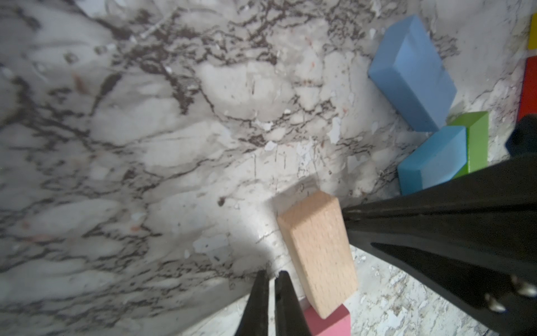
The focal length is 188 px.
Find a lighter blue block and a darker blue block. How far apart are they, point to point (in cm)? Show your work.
Lighter blue block: at (433, 160), depth ≈ 12.3 cm
Darker blue block: at (413, 73), depth ≈ 10.0 cm
Difference in the image plane ≈ 5.2 cm
Depth difference = 12.3 - 10.0 = 2.3 cm
Distance = √(difference in the image plane² + depth difference²) = √(5.2² + 2.3²) = 5.7 cm
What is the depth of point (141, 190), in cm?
7.0
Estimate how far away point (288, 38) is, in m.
0.08
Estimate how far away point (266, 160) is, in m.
0.09
